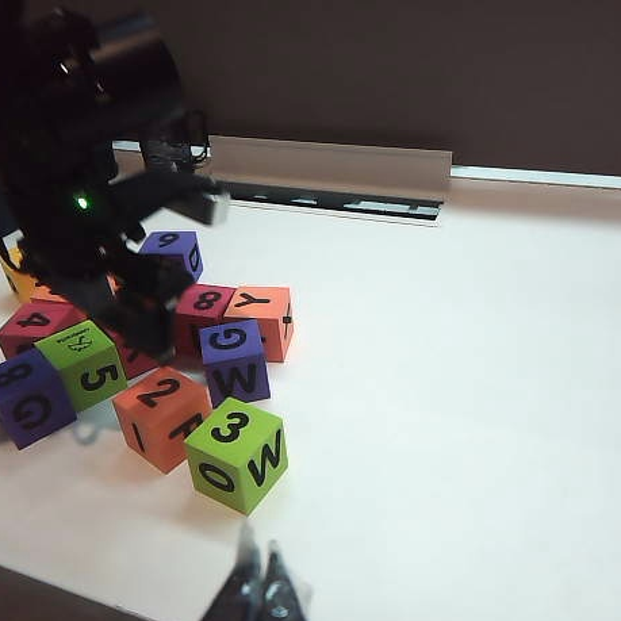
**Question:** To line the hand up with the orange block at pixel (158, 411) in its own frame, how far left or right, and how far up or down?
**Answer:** left by 11.4 cm, down by 21.0 cm

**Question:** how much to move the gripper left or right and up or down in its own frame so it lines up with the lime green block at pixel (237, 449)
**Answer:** left by 5.1 cm, down by 20.7 cm

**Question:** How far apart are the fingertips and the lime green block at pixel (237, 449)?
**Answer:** 32.4 cm

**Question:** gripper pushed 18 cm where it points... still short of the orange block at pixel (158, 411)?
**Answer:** yes

